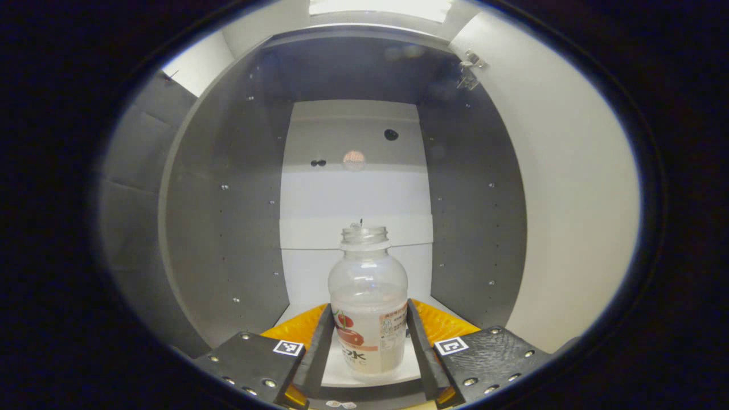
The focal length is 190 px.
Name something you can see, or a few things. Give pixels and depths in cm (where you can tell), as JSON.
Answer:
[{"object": "open cabinet", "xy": [227, 187], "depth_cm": 18.6}, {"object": "metal hinge", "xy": [466, 72]}, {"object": "cabinet door", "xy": [569, 187]}, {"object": "clear plastic bottle", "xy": [368, 307]}]

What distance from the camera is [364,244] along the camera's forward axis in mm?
120

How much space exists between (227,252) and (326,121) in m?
0.434

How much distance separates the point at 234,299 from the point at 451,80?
558 millimetres

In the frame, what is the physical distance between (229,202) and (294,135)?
317mm

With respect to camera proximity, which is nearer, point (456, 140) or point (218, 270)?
point (218, 270)

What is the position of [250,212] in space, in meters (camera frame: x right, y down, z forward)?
(-0.184, 0.010, 0.254)

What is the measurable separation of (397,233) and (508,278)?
27.5 centimetres

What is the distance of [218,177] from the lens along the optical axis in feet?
0.535

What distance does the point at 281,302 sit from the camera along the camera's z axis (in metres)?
0.321

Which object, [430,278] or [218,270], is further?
[430,278]

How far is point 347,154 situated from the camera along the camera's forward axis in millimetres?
434

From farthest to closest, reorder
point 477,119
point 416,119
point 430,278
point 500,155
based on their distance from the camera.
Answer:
point 416,119 → point 430,278 → point 477,119 → point 500,155

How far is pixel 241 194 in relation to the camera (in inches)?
8.81

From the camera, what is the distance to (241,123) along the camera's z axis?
0.196m

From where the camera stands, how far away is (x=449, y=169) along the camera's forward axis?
337 millimetres

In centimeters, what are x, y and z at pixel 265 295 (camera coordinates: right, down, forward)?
(-18.1, 18.4, 25.9)

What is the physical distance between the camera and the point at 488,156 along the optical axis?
216 mm
